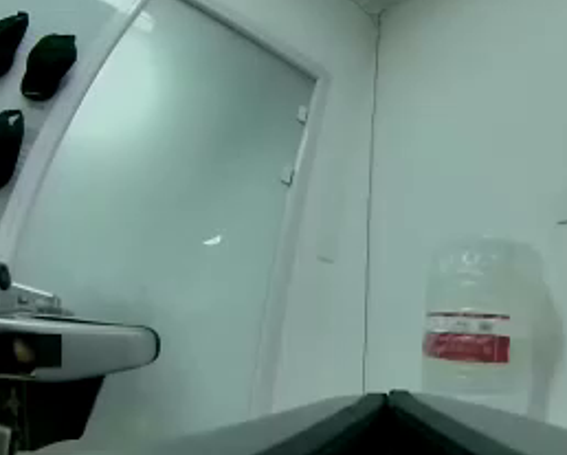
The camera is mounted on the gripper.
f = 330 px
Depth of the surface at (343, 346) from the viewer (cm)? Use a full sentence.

The surface at (343, 346) appears at a camera distance of 129 cm.

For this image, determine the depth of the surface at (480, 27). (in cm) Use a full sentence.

The surface at (480, 27) appears at a camera distance of 114 cm.

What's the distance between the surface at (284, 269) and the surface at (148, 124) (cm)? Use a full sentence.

The surface at (284, 269) and the surface at (148, 124) sit about 79 cm from each other.

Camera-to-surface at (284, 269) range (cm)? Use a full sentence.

Along the camera's viewing axis, the surface at (284, 269) is 141 cm out.

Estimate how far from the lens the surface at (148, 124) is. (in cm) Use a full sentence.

Measured from the camera, the surface at (148, 124) is 130 cm away.

